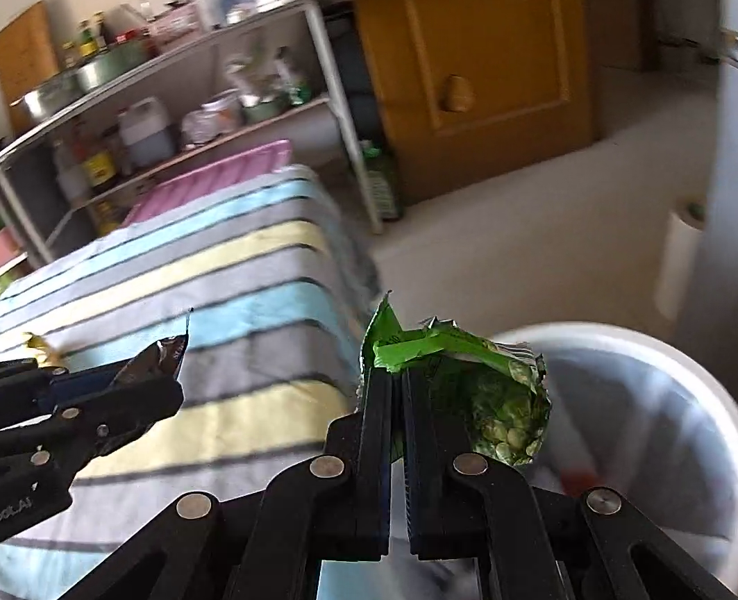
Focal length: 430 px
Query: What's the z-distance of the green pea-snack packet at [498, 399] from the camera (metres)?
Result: ~0.136 metres
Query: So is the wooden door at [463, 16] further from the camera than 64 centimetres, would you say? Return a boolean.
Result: True
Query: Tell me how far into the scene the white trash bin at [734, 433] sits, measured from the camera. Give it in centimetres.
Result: ~17.8 centimetres
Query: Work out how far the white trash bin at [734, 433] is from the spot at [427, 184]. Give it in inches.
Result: ~48.5 inches
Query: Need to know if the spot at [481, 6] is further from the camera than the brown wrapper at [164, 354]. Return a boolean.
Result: True
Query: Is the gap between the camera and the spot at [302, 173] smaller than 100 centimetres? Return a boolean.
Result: True
